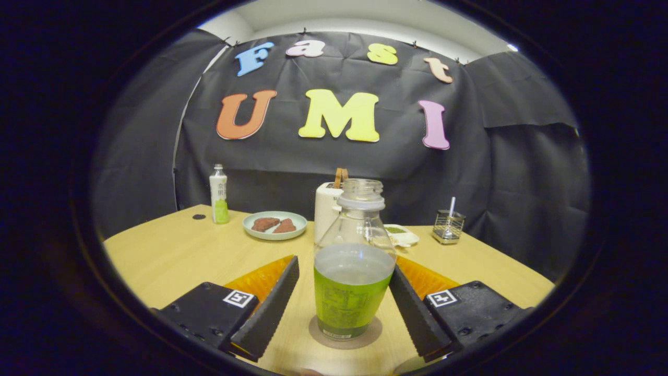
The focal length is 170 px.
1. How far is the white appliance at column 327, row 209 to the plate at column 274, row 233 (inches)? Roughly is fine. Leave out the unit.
6
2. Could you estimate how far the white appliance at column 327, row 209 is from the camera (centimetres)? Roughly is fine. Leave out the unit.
36
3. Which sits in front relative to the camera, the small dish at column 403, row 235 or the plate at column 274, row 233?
plate
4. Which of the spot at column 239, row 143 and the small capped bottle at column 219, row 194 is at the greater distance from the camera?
spot at column 239, row 143
